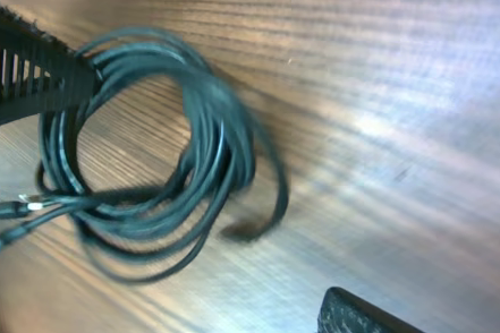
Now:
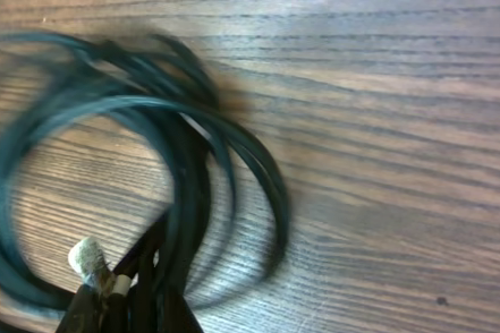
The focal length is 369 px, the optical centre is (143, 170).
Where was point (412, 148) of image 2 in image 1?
out of view
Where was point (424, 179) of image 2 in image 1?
out of view
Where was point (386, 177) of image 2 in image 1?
out of view
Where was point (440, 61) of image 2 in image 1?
out of view
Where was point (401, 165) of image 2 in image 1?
out of view
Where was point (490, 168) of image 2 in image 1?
out of view
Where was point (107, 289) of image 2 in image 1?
on the gripper
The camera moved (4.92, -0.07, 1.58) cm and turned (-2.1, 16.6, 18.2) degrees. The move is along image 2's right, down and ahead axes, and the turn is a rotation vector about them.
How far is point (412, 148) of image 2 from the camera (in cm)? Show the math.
Match in image 1: out of view, so can't triangulate
Depth ≈ 14.6 cm
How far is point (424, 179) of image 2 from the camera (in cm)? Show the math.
Match in image 1: out of view, so can't triangulate
Depth ≈ 14.7 cm
